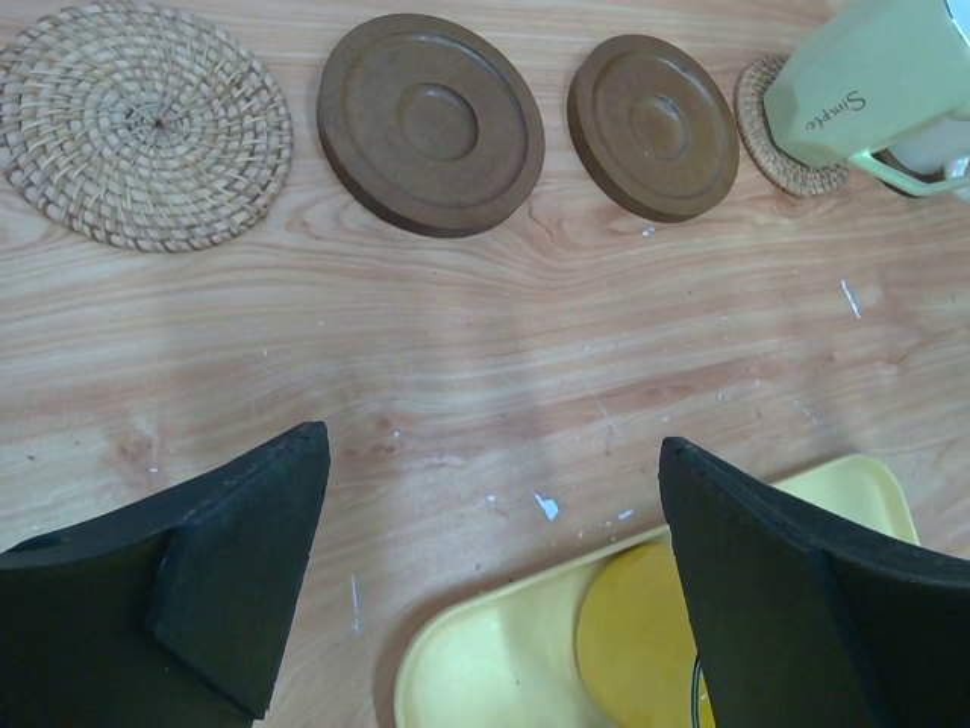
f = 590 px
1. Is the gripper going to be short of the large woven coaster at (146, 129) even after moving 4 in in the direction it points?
yes
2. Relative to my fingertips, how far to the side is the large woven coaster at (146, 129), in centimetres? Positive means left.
14.1
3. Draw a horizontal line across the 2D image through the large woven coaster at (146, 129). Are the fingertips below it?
yes
